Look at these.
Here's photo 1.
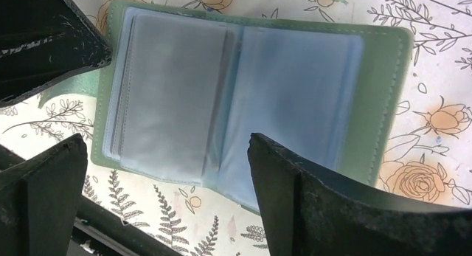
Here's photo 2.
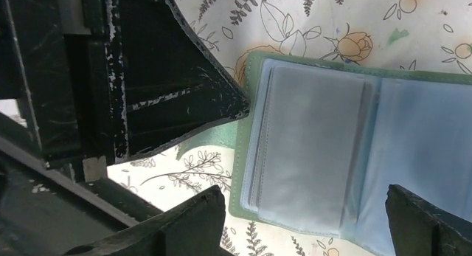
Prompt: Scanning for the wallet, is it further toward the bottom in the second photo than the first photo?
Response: yes

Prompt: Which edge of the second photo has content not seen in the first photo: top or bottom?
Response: top

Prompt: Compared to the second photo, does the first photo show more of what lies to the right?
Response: yes

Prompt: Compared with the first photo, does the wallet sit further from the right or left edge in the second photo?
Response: left

